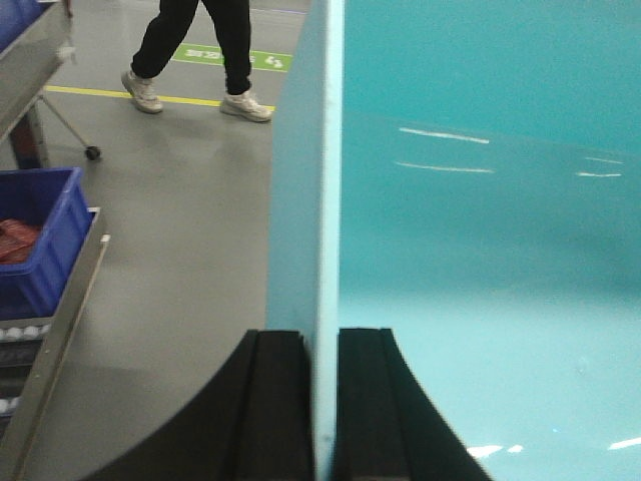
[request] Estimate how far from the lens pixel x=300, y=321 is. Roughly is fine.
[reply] 11 centimeters.
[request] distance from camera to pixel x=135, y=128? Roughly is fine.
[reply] 226 centimeters.
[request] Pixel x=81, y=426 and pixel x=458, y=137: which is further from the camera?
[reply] Pixel x=81, y=426.
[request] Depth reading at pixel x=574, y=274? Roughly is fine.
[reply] 25 centimeters.
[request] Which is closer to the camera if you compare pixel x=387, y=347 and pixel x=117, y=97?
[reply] Pixel x=387, y=347.
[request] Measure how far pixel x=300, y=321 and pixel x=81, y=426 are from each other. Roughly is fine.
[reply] 129 centimeters.
